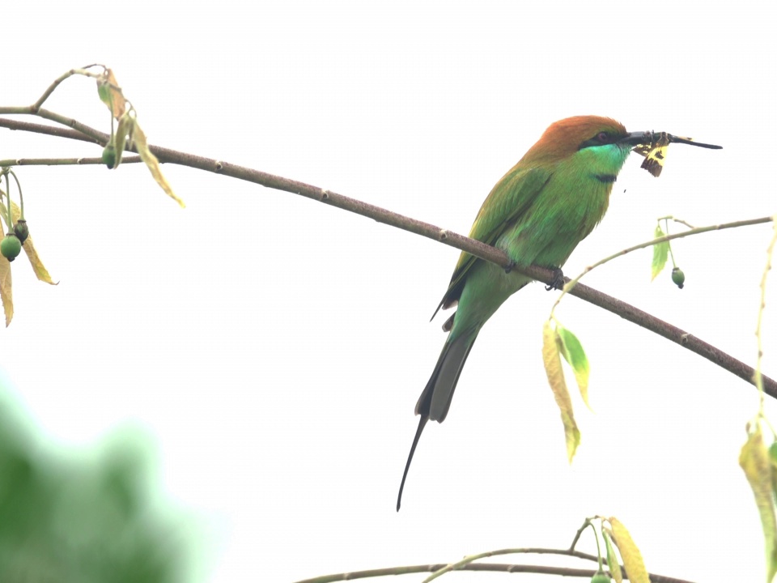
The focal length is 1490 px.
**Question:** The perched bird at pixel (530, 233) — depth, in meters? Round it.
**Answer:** 0.61 m from the camera.

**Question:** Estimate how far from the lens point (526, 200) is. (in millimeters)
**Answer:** Maybe 617 mm.

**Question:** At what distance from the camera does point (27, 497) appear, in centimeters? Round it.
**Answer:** That's 38 cm.

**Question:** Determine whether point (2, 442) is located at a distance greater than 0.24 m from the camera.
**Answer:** Yes

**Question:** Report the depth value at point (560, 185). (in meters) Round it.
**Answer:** 0.62 m.

